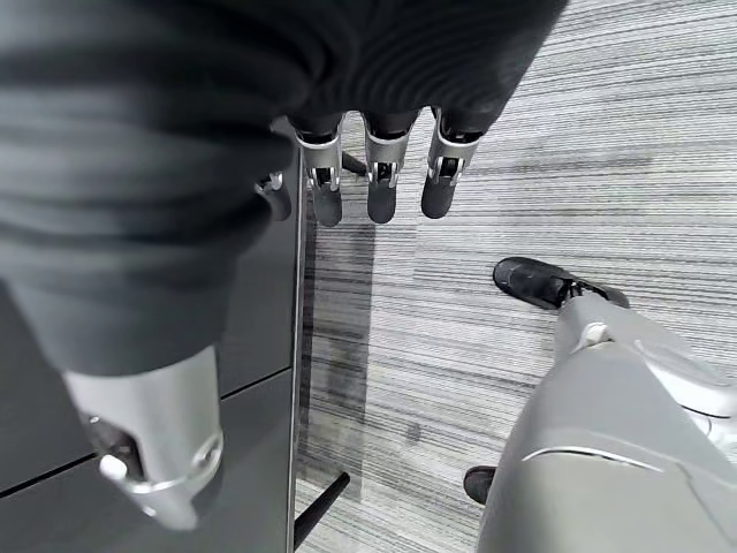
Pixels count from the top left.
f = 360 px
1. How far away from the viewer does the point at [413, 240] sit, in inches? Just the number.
26.7
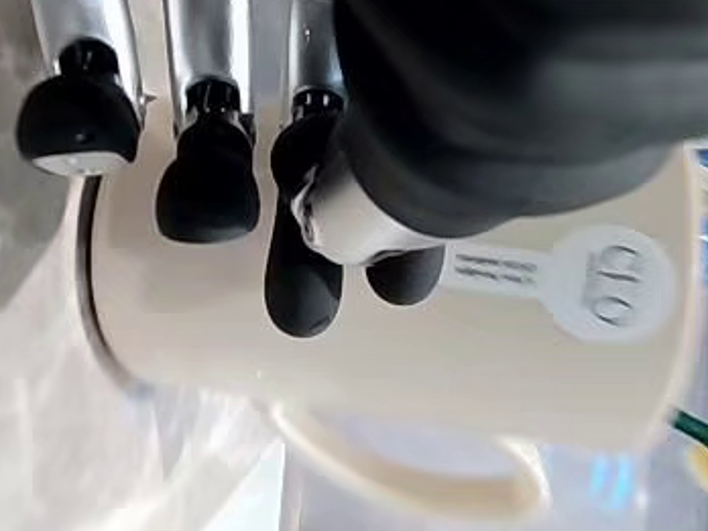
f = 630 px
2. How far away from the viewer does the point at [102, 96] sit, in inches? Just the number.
4.7
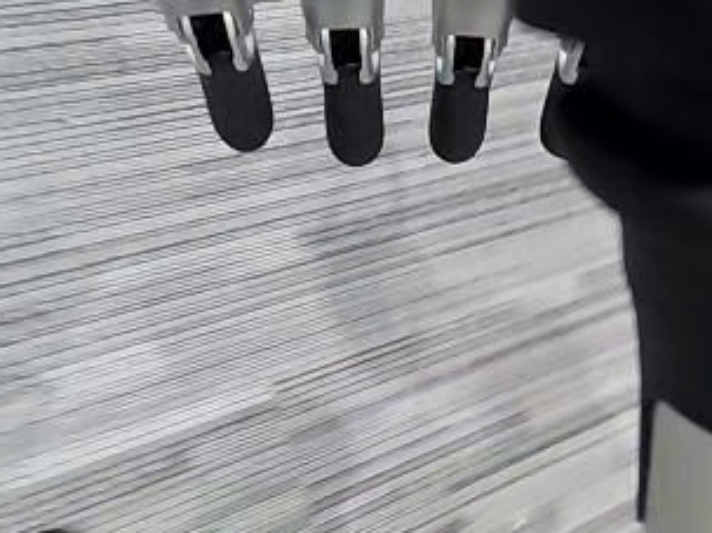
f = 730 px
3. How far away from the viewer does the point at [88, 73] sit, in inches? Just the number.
24.3
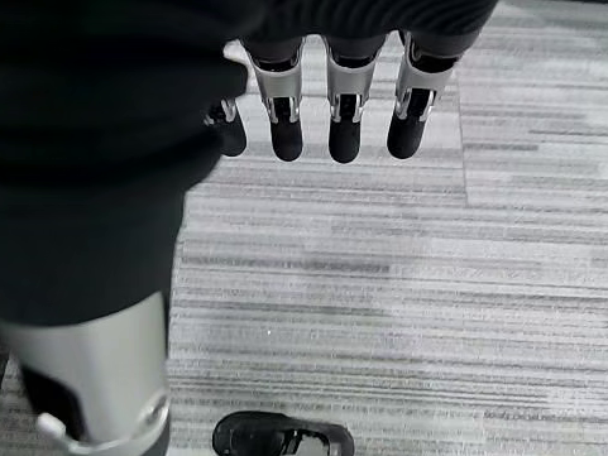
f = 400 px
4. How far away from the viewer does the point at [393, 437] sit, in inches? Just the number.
20.7
